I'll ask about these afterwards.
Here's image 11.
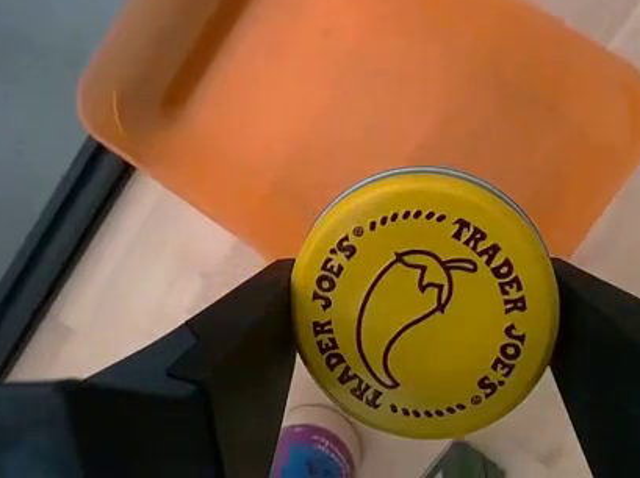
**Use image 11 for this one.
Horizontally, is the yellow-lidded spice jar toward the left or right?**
Right.

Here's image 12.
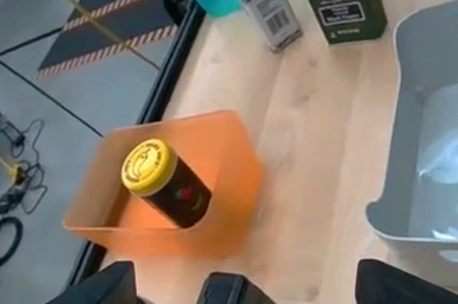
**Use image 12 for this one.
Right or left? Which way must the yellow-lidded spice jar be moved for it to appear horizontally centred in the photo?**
Right.

